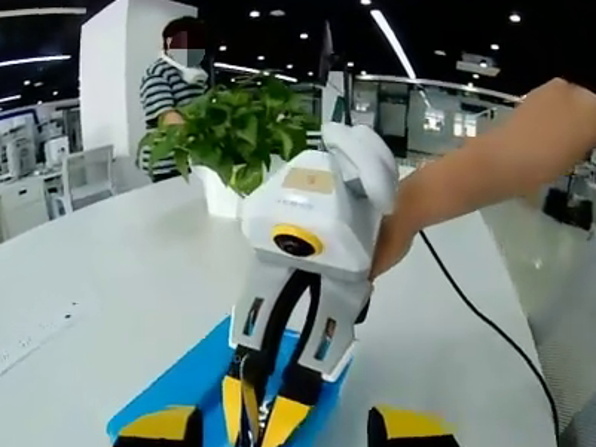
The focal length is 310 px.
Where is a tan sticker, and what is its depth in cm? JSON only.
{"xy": [303, 178], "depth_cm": 15.0}
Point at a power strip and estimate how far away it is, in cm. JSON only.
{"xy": [49, 325], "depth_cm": 34.0}
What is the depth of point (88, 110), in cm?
279.4
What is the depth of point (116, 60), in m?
2.386
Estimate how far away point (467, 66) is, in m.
3.998
